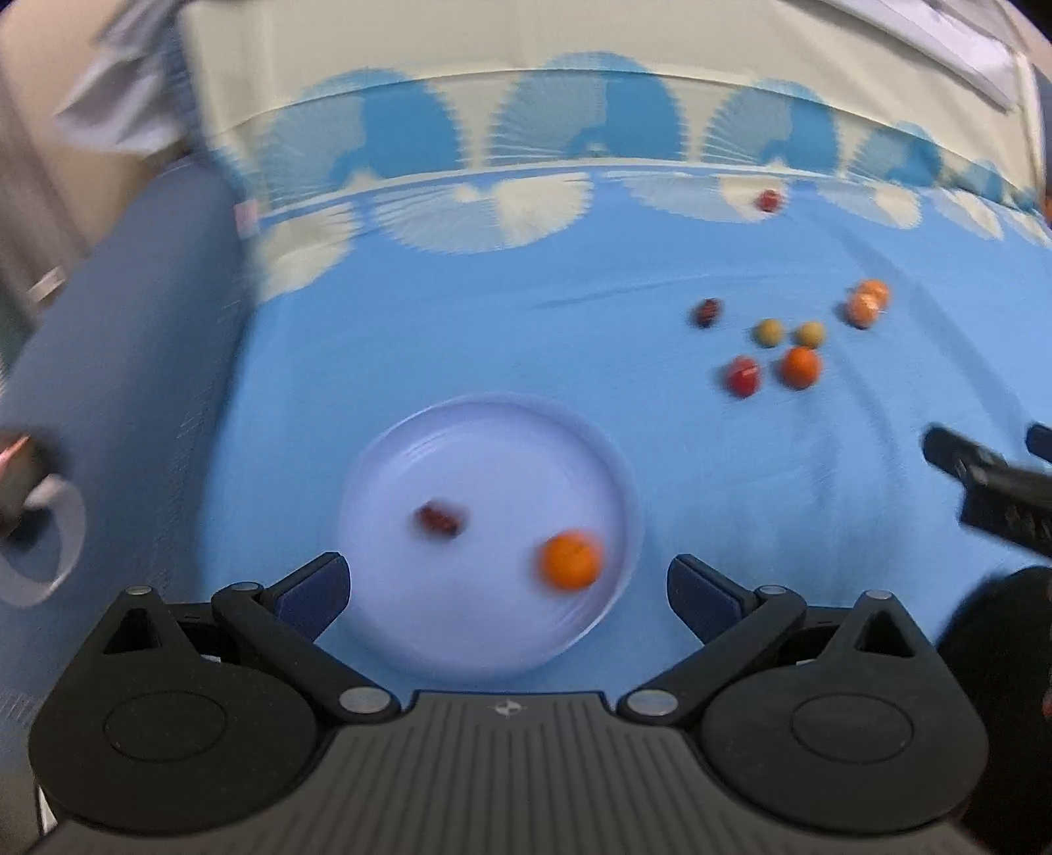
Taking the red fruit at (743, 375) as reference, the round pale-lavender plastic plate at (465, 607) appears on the left side in the photo.
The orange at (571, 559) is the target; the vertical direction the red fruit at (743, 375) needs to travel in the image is down.
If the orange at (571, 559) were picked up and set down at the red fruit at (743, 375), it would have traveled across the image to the right.
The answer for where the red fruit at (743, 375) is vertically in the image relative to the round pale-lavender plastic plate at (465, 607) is up.
